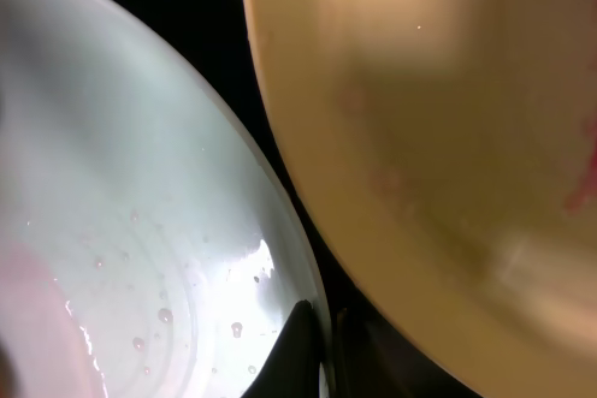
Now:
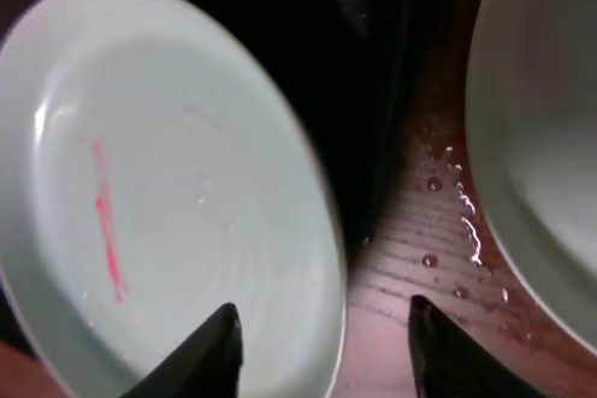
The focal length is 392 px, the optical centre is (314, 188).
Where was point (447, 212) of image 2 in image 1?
out of view
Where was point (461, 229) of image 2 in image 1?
out of view
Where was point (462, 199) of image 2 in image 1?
out of view
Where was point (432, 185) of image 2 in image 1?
out of view
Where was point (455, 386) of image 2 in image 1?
on the gripper
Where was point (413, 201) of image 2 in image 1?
out of view
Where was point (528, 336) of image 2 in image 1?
out of view
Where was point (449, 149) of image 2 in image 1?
out of view
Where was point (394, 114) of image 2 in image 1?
out of view
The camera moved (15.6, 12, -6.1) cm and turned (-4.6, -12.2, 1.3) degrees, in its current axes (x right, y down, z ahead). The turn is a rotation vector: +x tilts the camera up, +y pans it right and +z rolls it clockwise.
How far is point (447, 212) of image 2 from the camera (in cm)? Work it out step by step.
Match in image 1: out of view, so can't triangulate
Depth by eye ≈ 13.3 cm
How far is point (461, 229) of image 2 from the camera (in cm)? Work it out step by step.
Match in image 1: out of view, so can't triangulate
Depth by eye ≈ 13.3 cm
